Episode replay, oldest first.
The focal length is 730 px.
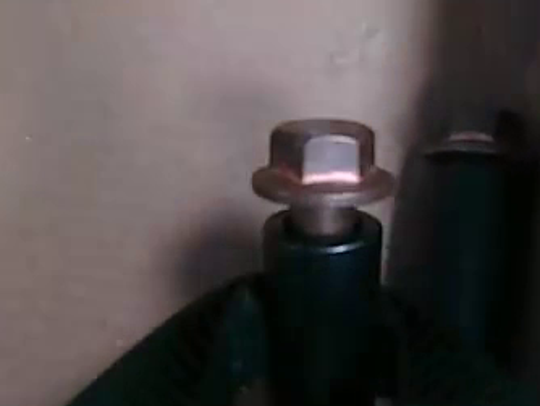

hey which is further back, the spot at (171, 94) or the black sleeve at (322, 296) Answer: I think the spot at (171, 94).
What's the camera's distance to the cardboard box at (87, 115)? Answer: It's 6.1 in away.
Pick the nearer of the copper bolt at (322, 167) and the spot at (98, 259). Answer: The copper bolt at (322, 167) is nearer.
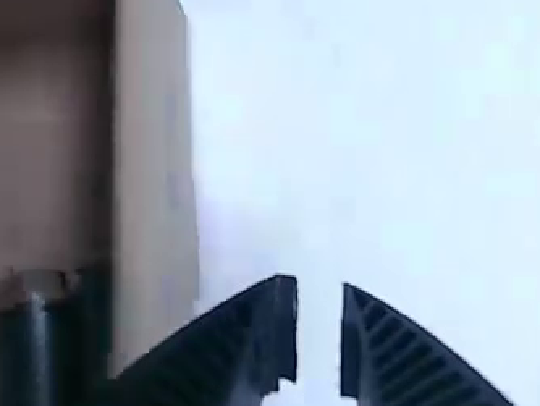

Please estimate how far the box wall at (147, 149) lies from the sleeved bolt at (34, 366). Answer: 2.2 in or so.
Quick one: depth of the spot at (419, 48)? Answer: Roughly 7.7 in.
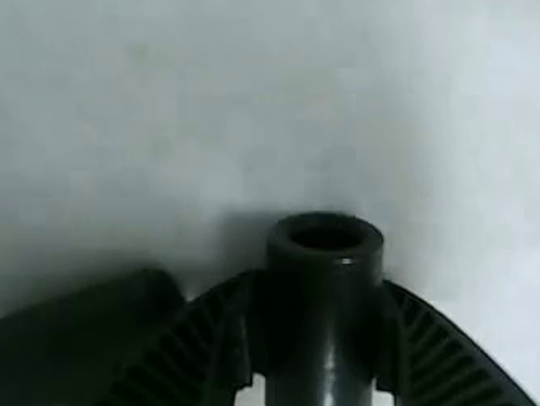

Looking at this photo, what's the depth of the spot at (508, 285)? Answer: The depth is 4.4 in.
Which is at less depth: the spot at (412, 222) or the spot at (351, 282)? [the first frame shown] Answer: The closer one is the spot at (351, 282).
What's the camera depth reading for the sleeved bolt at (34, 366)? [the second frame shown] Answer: Around 6.6 in.
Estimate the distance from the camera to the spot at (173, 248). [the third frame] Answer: 4.6 in from the camera.
